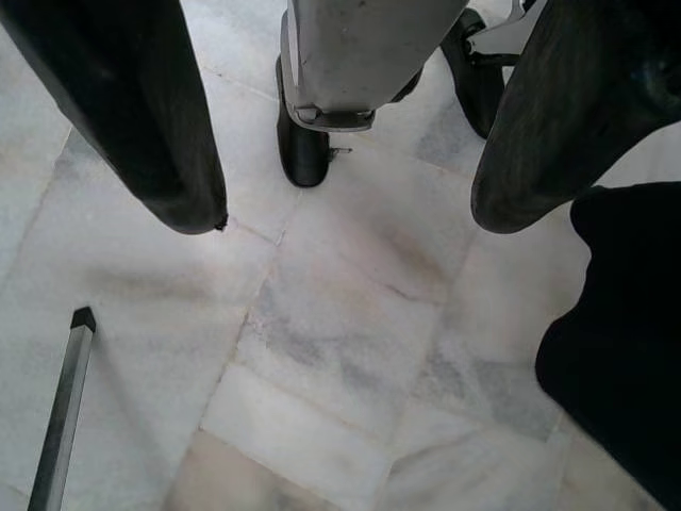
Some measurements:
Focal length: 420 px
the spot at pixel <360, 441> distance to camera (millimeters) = 668
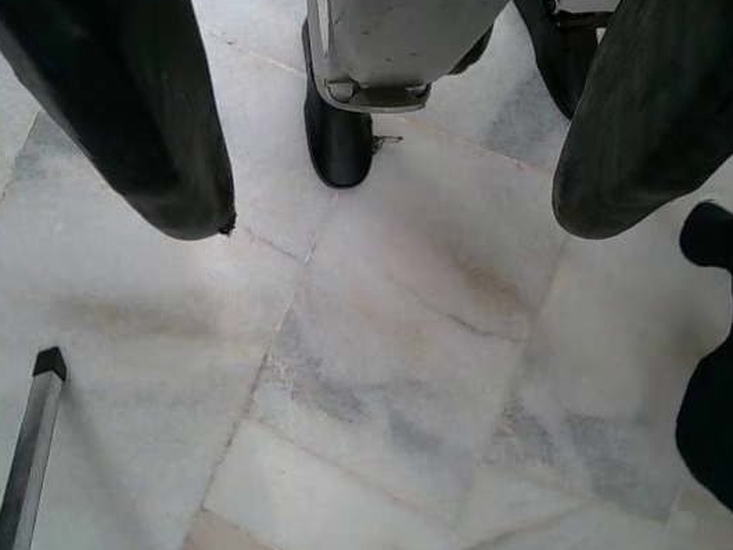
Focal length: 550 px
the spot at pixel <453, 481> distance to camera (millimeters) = 655
